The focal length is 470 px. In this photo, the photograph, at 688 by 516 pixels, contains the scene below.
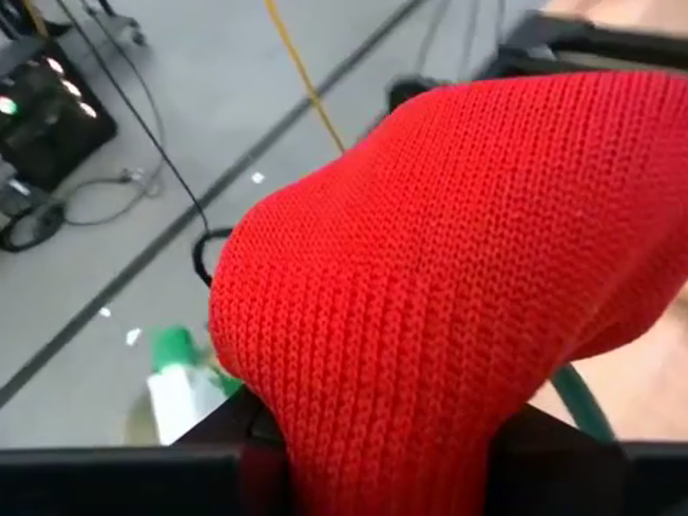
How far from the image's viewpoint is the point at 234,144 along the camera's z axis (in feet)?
6.265

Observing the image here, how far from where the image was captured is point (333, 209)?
71 millimetres

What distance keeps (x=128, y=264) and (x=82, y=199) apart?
536 millimetres

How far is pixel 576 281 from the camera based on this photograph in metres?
0.064

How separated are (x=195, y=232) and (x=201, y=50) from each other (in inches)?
52.56

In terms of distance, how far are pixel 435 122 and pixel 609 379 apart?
0.871ft

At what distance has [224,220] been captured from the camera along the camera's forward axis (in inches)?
65.32

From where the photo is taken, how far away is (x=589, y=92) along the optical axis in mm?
69

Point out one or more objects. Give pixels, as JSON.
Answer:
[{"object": "green-white bottle", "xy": [178, 380]}]

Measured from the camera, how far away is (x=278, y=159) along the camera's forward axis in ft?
5.843

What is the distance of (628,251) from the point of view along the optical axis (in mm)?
67

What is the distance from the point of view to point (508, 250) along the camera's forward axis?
63mm

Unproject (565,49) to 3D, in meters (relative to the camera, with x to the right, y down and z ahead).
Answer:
(0.199, -0.189, 0.438)

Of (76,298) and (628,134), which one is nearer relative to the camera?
(628,134)

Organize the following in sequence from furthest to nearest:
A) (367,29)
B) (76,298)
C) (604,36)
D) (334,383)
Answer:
(367,29)
(76,298)
(604,36)
(334,383)

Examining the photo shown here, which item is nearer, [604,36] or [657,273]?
[657,273]

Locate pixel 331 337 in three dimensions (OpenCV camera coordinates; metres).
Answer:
(-0.002, 0.011, 0.062)

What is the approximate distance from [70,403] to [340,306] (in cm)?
159.1
